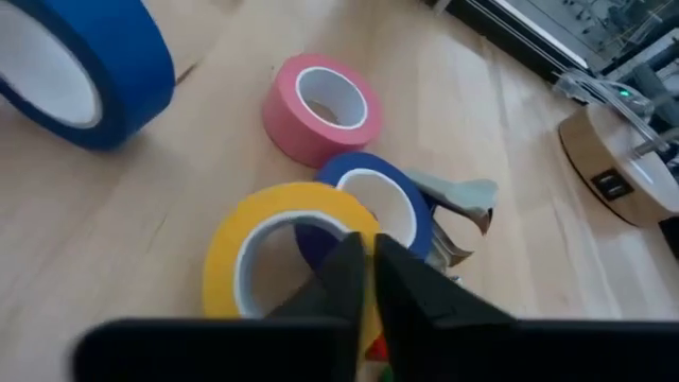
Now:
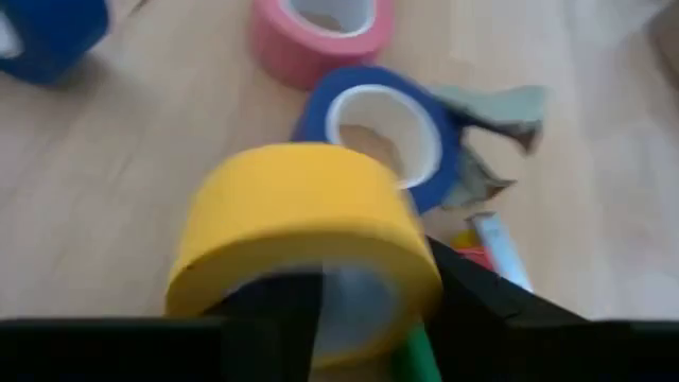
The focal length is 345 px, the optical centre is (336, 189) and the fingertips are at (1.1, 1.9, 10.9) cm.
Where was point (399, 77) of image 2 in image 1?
[386, 164]
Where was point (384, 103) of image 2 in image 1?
[376, 184]
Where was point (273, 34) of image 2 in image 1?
[290, 120]
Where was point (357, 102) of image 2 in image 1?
[356, 182]
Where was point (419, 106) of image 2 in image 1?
[400, 188]
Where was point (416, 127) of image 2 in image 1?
[399, 205]
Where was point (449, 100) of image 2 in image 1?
[423, 185]
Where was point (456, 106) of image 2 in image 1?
[428, 191]
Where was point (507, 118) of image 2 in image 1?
[468, 204]
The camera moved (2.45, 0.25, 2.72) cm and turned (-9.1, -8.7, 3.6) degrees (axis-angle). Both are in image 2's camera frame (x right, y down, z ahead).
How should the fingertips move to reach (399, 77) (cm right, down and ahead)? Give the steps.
Match in image 1: (386, 164)
Lens distortion: small
With the camera's turn undone = (386, 164) rotated by (9.1, 8.7, -3.6) degrees = (440, 101)
Parallax in x = 440 - 399 = 41 px
Pixels from centre = 440 - 336 = 104 px
Depth = (focal length * move right - pixels from centre * move ahead) / parallax = (345 * 2.45 - 104 * 2.72) / 41 = (845.25 - 282.88) / 41 = 562.37 / 41 = 13.7 cm
Right of the camera = (x - centre x) * depth / focal length = (399 - 336) * 13.7 / 345 = 2.5 cm
Down from the camera = (y - centre y) * depth / focal length = (77 - 189) * 13.7 / 345 = -4.4 cm
Offset = (right, down, depth) - fingertips = (2.5, -4.4, 13.7) - (1.1, 1.9, 10.9) = (1.4, -6.3, 2.8) cm
Is that point where the fingertips would close? no
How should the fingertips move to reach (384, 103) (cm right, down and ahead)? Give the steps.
Match in image 1: (376, 184)
Lens distortion: small
With the camera's turn undone = (376, 184) rotated by (9.1, 8.7, -3.6) degrees = (429, 123)
Parallax in x = 429 - 384 = 45 px
Pixels from centre = 429 - 336 = 93 px
Depth = (focal length * move right - pixels from centre * move ahead) / parallax = (345 * 2.45 - 93 * 2.72) / 45 = (845.25 - 252.96) / 45 = 592.29 / 45 = 13.2 cm
Right of the camera = (x - centre x) * depth / focal length = (384 - 336) * 13.2 / 345 = 1.8 cm
Down from the camera = (y - centre y) * depth / focal length = (103 - 189) * 13.2 / 345 = -3.3 cm
Offset = (right, down, depth) - fingertips = (1.8, -3.3, 13.2) - (1.1, 1.9, 10.9) = (0.7, -5.2, 2.3) cm
Is that point where the fingertips would close? no
